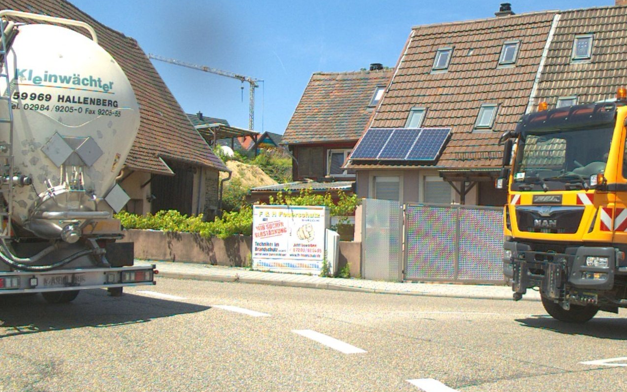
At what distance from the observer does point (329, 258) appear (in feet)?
62.3

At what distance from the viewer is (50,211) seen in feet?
31.9

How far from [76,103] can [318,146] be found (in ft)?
69.3

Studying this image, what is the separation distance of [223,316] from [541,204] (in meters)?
4.64

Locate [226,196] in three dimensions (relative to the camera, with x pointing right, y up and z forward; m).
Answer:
(-3.99, -0.02, 36.90)

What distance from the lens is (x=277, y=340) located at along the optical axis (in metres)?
9.16

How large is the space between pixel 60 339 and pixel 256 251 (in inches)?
400

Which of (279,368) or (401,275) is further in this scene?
(401,275)

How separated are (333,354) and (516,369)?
6.14 feet

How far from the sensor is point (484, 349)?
879cm

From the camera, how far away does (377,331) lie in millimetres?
9947

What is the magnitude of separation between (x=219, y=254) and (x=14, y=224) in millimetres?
10524

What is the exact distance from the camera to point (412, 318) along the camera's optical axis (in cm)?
1142

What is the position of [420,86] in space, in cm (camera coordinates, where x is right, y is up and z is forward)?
(366, 358, 2738)

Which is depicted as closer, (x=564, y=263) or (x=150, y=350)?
(x=150, y=350)

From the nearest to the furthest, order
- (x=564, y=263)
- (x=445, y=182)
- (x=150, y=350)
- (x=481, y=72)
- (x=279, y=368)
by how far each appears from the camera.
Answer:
(x=279, y=368) < (x=150, y=350) < (x=564, y=263) < (x=445, y=182) < (x=481, y=72)

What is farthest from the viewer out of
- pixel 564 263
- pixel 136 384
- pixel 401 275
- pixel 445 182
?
pixel 445 182

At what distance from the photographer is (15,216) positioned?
366 inches

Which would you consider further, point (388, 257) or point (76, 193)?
point (388, 257)

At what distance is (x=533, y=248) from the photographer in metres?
11.2

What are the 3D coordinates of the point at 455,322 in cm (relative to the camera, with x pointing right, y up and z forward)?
(202, -172, 1127)

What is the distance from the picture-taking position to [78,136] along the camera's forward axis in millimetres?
9866

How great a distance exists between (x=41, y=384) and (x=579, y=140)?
28.7 feet
